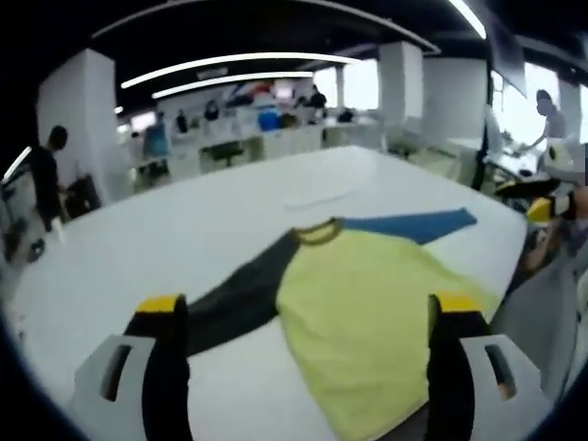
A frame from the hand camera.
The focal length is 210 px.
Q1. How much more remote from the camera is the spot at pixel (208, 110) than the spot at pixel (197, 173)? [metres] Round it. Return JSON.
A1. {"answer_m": 2.9}

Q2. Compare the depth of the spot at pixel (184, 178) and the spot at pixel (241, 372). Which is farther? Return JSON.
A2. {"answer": "spot at pixel (184, 178)"}

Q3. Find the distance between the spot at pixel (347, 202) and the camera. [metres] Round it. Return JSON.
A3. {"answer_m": 0.6}

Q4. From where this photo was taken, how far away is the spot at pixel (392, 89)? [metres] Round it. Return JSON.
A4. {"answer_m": 3.4}

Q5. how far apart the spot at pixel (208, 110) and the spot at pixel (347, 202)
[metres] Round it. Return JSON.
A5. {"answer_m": 6.1}

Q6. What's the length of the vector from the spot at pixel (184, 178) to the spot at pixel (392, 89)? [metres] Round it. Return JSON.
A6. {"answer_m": 4.4}

